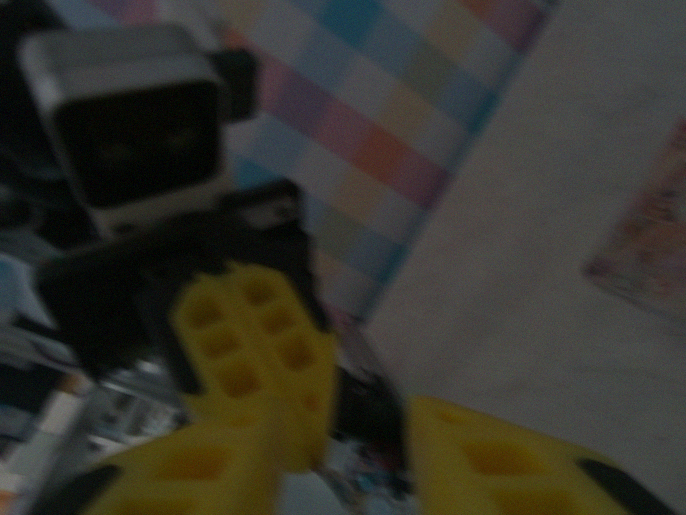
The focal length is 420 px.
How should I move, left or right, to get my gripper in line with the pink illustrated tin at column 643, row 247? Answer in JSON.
{"value": "right"}
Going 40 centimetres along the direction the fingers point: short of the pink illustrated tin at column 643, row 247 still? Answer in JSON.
{"value": false}
